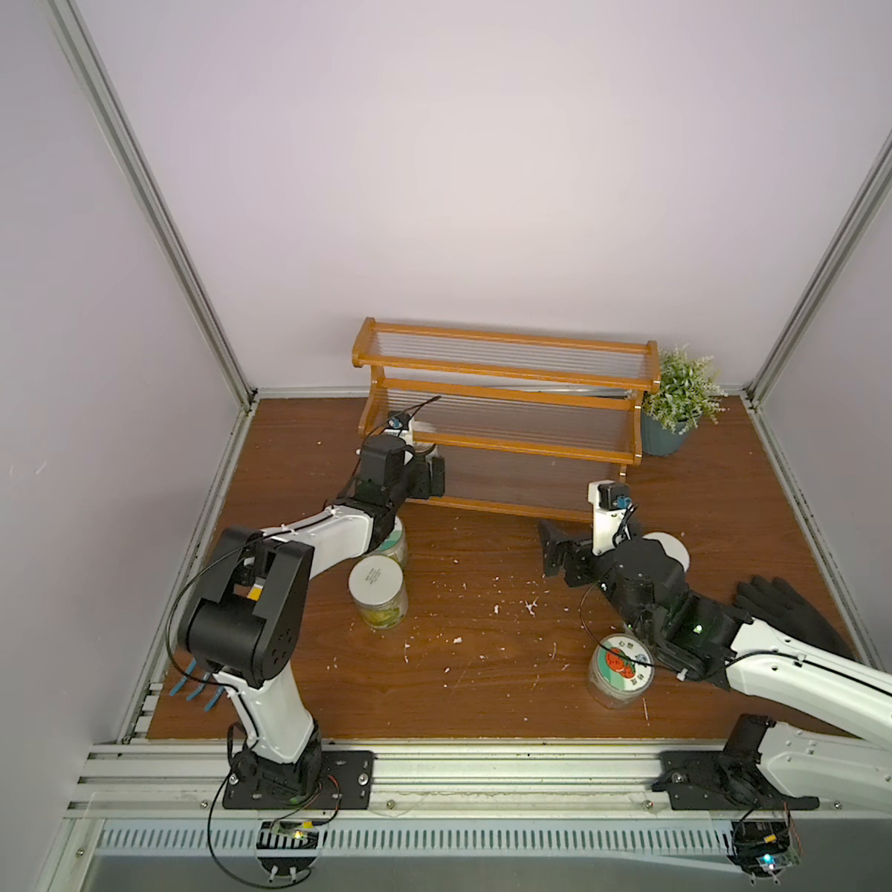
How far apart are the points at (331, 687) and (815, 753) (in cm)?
64.0
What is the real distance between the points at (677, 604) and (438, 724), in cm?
42.2
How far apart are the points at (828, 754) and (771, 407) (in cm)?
83.5
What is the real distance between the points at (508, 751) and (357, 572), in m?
0.34
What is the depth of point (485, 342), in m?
0.91
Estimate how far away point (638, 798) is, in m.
0.74
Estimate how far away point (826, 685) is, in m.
0.49
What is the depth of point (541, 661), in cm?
85.8
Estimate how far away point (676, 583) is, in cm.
56.8
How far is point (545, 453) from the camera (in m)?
0.93
